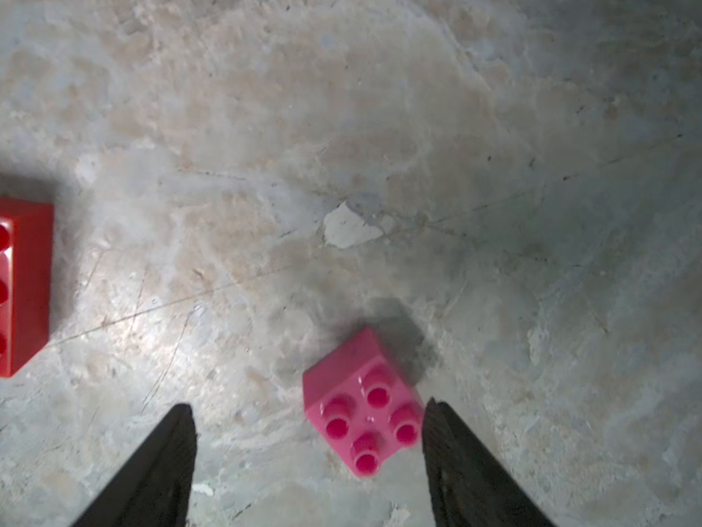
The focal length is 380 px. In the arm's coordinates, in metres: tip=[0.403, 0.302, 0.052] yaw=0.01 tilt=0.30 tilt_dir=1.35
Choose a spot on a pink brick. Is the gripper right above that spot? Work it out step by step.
Pink brick: at (360, 403)
Spot straight below the gripper: (291, 333)
Gap right in the image: about 0.022 m
Gap up in the image: about -0.013 m
Image right, in the arm's axes = (cos(yaw), sin(yaw)) = (cos(0.01), sin(0.01)) = (1.000, 0.010)
Image up, in the arm's axes = (-sin(yaw), cos(yaw)) = (-0.010, 1.000)
Move = gap right * image right + gap up * image up = 0.022 * (1.000, 0.010) + (-0.013) * (-0.010, 1.000) = (0.022, -0.013) m
Target = tip + move = (0.403, 0.302) + (0.022, -0.013) = (0.425, 0.289) m
Length of the move = sqrt(0.022^2 + (-0.013)^2) = 0.026 m
Lined up (within 0.02 m)? 0.026 >= 0.02, so no
